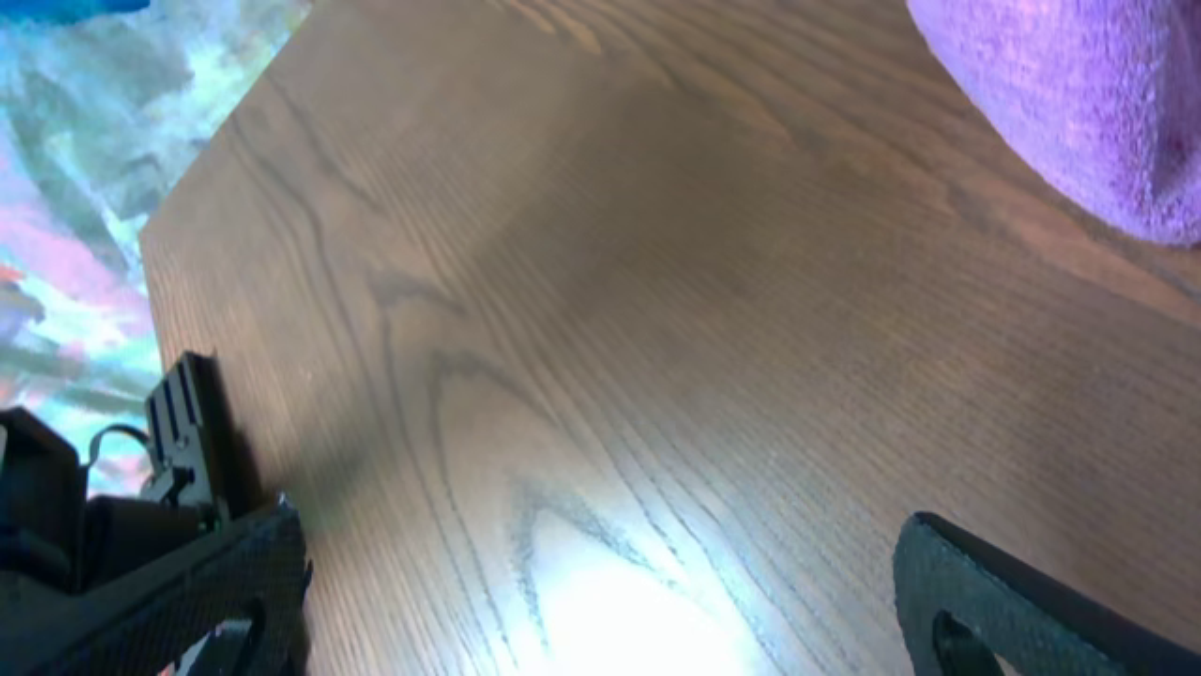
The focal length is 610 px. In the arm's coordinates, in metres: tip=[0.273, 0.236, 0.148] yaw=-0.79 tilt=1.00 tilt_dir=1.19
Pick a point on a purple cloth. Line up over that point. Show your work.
Purple cloth: pixel (1123, 44)
Spot straight below the gripper: (828, 601)
Error right in the image ≈ 0.109 m
Error up in the image ≈ 0.121 m
Image right, in the arm's axes = (cos(yaw), sin(yaw)) = (cos(-0.79), sin(-0.79)) = (0.704, -0.710)
Image up, in the arm's axes = (-sin(yaw), cos(yaw)) = (0.710, 0.704)
Move = error right * image right + error up * image up = 0.109 * (0.704, -0.710) + 0.121 * (0.710, 0.704) = (0.163, 0.008) m
Goal = tip + move = (0.273, 0.236) + (0.163, 0.008) = (0.436, 0.244) m
Distance to move = sqrt(0.163^2 + 0.008^2) = 0.163 m
Already lined up (within 0.02 m)? 0.163 >= 0.02, so no
